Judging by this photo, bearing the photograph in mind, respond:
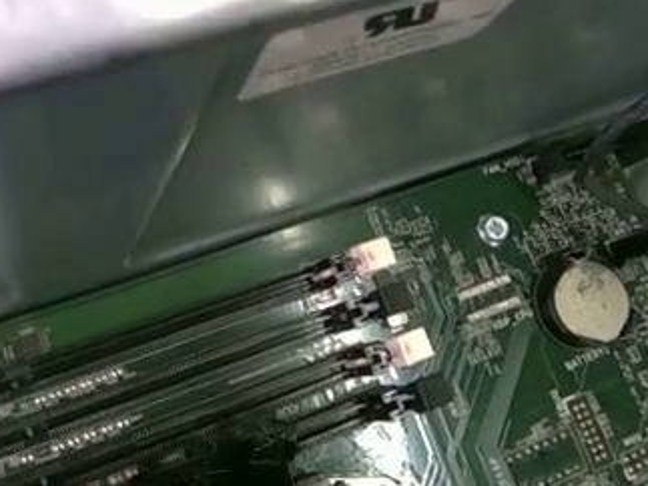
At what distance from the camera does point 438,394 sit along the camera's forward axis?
0.576 feet

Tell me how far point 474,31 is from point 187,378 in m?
0.107

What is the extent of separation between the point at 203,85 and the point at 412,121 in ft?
0.212

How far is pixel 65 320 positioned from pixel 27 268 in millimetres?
41

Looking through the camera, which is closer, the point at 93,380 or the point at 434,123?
the point at 434,123

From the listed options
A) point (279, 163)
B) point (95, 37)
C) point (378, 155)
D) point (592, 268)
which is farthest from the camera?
point (592, 268)

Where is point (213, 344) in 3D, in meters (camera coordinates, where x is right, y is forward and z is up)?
(-0.025, 0.178, -0.022)

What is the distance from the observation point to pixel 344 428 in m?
0.184

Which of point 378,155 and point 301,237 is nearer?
point 378,155

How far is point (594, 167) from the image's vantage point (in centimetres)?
22.2

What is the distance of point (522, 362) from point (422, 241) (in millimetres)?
37

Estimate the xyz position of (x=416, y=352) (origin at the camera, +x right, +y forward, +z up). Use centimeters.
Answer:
(1.9, 17.6, -2.3)

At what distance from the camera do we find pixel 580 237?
0.217 meters

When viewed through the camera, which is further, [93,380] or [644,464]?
[644,464]

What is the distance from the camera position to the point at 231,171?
11.9 centimetres

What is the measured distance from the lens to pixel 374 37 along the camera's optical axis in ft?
0.269

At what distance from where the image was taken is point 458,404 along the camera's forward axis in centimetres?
19.6

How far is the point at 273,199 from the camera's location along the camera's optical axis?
159mm

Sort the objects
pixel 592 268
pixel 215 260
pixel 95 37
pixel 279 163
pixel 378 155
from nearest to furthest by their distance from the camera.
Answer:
pixel 95 37, pixel 279 163, pixel 378 155, pixel 215 260, pixel 592 268

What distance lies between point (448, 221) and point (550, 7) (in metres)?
0.107

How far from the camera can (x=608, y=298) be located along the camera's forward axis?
20.7cm

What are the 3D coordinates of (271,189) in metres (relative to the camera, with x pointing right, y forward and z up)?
(-0.010, 0.148, 0.010)

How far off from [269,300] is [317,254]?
0.016 m
